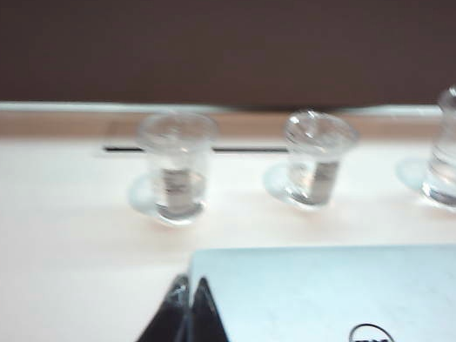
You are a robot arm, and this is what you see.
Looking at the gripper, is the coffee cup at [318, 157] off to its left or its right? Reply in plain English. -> For alignment with the coffee cup at [318, 157], the direction of travel is right.
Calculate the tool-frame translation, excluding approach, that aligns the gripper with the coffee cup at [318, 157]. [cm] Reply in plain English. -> The in-plane displacement from the gripper axis to the coffee cup at [318, 157] amounts to 11.0 centimetres to the right and 17.2 centimetres down.
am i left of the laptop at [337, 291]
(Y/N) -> Y
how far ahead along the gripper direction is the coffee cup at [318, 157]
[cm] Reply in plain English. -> In the pointing direction, the distance still to close between the jaws and the coffee cup at [318, 157] is 33.3 centimetres.
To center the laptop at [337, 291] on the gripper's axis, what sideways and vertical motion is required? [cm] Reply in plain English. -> The alignment correction needed for the laptop at [337, 291] in the end effector's frame is 11.2 centimetres to the right and 24.7 centimetres down.
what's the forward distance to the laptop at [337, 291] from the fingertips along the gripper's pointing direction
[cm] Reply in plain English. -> Along the gripper's pointing direction, the laptop at [337, 291] lies ahead of the fingertips by 20.5 centimetres.
